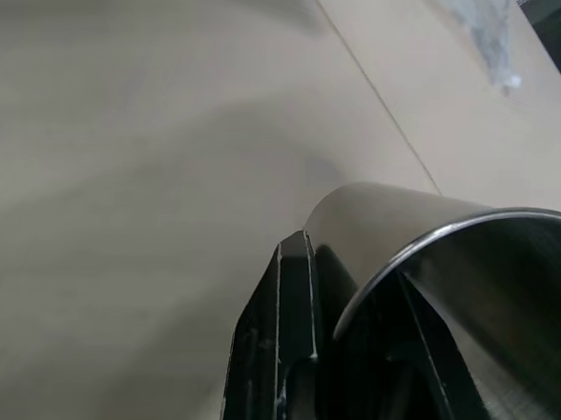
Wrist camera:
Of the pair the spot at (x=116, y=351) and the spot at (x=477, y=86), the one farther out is the spot at (x=477, y=86).
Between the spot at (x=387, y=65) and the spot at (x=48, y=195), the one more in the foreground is the spot at (x=48, y=195).
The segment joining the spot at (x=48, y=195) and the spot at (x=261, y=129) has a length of 9 centimeters.
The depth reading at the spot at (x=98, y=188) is 12 centimeters.
